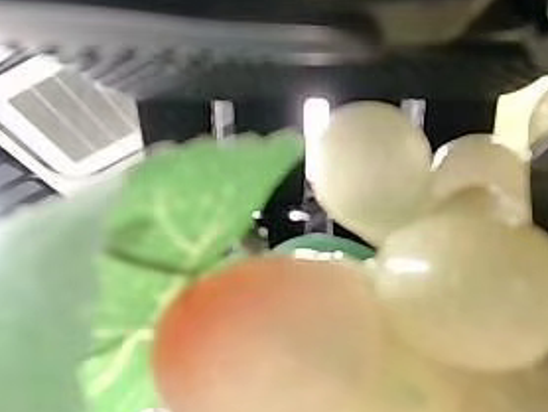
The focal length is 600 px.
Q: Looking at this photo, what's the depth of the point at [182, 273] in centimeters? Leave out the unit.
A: 8.7
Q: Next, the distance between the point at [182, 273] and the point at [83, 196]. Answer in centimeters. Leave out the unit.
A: 1.7
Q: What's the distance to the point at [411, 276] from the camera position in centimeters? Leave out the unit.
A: 7.5
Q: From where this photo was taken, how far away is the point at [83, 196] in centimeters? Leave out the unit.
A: 8.3
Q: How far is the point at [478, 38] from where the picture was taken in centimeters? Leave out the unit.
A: 6.4
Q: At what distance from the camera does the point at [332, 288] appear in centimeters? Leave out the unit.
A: 7.6
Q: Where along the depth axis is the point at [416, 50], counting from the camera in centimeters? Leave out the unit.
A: 6.7
